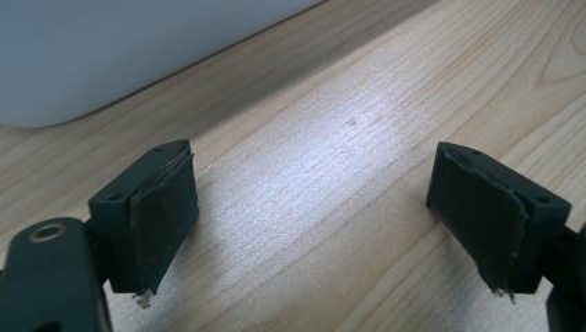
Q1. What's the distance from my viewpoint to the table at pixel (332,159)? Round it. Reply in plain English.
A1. The table at pixel (332,159) appears at a camera distance of 0.11 meters.

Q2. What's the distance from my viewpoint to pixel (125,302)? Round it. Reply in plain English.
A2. Pixel (125,302) appears at a camera distance of 0.09 meters.

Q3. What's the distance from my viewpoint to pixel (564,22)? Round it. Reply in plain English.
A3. Pixel (564,22) appears at a camera distance of 0.14 meters.

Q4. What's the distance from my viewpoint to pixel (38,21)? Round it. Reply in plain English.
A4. Pixel (38,21) appears at a camera distance of 0.08 meters.

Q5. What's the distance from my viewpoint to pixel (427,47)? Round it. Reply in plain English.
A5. Pixel (427,47) appears at a camera distance of 0.13 meters.

